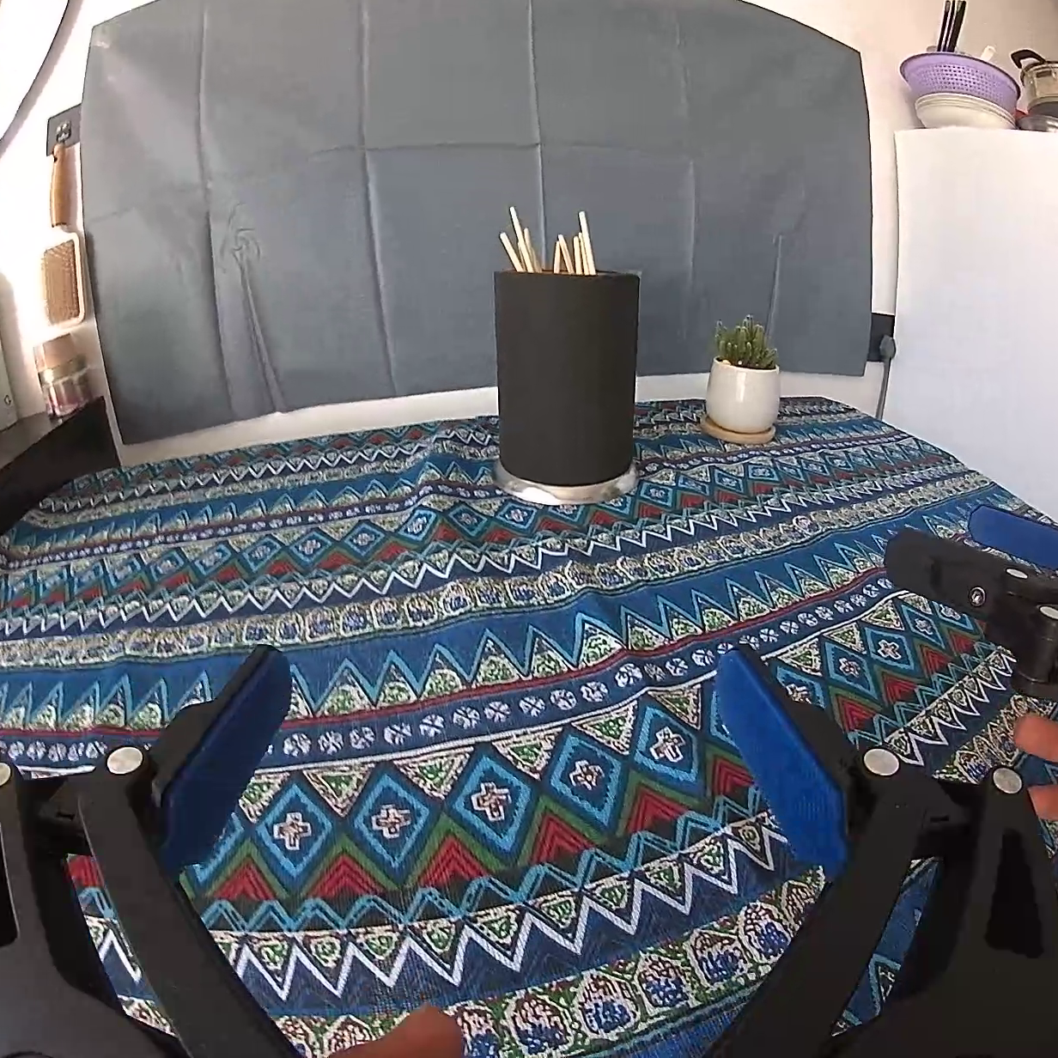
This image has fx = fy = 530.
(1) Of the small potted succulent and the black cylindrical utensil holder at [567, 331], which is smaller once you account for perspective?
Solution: The small potted succulent
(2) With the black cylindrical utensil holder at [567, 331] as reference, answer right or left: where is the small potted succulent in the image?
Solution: Right
